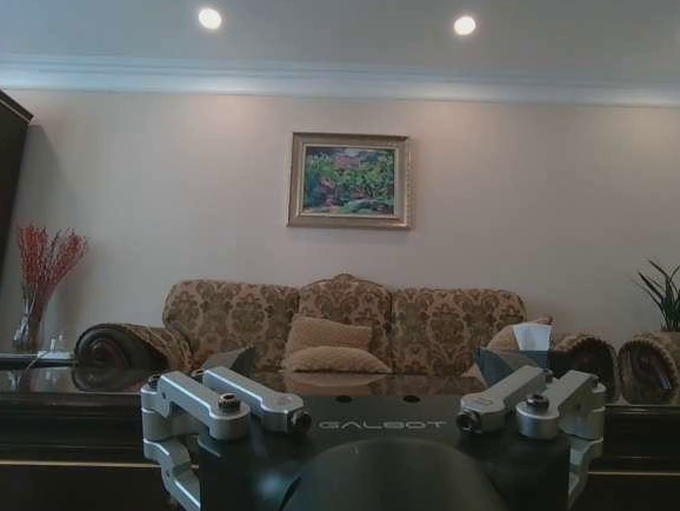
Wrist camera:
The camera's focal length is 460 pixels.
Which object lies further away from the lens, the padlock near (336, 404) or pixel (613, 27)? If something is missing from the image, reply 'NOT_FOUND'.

NOT_FOUND

Tell me the distance from the viewpoint to pixel (633, 204).

around 3.06m

At what distance from the camera does pixel (270, 151) appear?

around 3.12m

